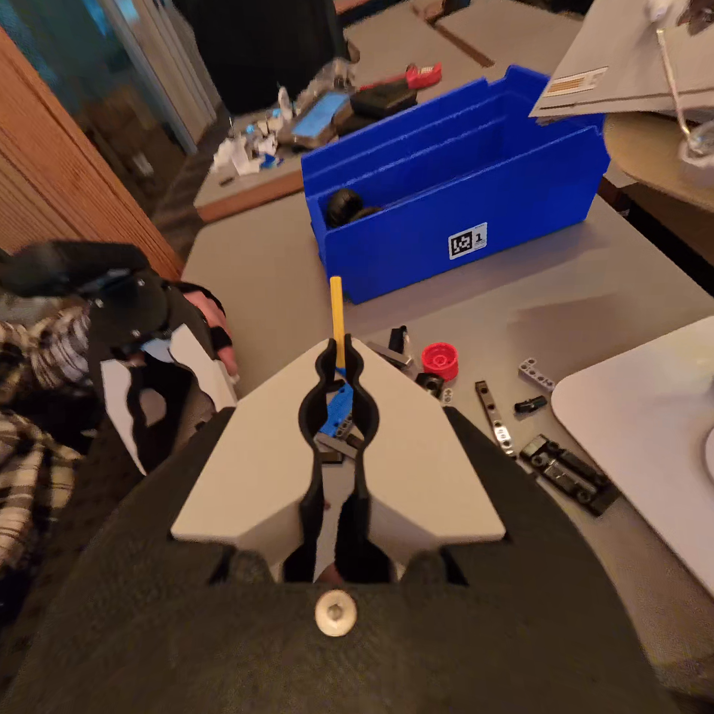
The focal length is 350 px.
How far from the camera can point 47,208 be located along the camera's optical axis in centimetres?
52.5

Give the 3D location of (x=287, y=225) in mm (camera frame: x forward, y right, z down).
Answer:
(572, -116, -213)

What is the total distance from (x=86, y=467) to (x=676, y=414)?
500 millimetres

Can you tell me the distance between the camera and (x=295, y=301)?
0.441m

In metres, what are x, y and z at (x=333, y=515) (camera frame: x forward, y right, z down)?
(0.258, -0.019, 0.122)

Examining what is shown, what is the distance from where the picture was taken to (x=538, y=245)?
38.5 cm

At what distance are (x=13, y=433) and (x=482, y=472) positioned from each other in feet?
1.497

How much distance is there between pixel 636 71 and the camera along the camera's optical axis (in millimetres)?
172

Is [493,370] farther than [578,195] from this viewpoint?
No

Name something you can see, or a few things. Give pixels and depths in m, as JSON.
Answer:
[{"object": "long yellow plastic axle", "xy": [337, 318], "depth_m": 0.149}, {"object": "deep blue plastic storage bin", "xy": [454, 193], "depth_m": 0.322}]

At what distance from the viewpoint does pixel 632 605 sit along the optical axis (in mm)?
187

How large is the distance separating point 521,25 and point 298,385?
1.006m

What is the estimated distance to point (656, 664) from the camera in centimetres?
17.1

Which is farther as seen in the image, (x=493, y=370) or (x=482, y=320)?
(x=482, y=320)

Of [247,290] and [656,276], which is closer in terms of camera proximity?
[656,276]

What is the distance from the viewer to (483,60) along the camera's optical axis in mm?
692

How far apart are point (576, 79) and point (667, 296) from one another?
0.625ft

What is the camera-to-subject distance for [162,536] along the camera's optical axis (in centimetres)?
5.9
